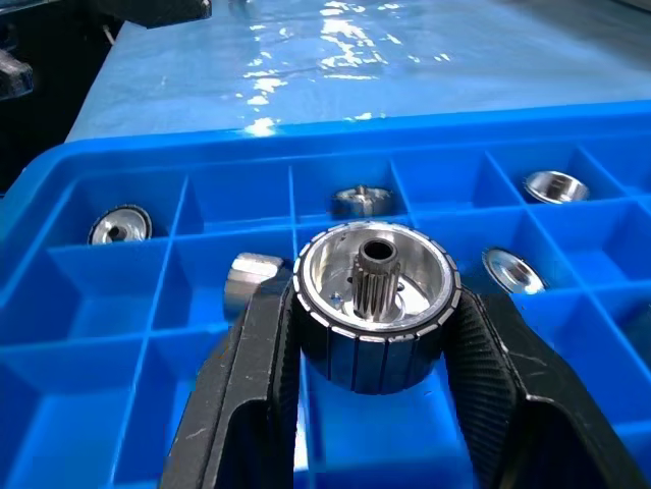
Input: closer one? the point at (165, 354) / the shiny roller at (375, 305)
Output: The shiny roller at (375, 305).
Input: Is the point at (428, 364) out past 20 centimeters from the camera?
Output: No.
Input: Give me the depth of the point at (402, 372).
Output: 8.1 centimeters.
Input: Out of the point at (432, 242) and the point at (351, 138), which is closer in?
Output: The point at (432, 242).
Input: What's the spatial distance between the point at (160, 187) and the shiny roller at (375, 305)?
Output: 14.5 centimeters.
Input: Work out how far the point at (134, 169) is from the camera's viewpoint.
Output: 18.3 centimeters.
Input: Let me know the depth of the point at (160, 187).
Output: 19.0 centimeters.
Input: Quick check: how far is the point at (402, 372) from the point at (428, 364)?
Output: 0.6 centimeters.
